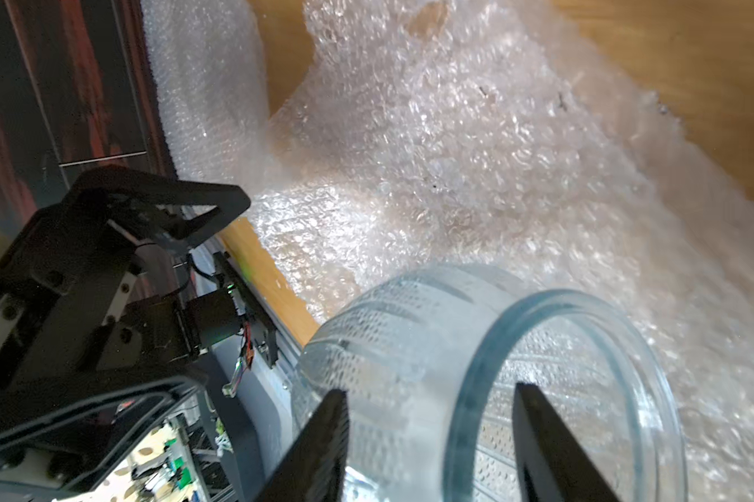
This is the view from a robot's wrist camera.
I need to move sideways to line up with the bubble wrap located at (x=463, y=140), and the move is 1.8 cm to the right.
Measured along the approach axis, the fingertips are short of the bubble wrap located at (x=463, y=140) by 10.0 cm.
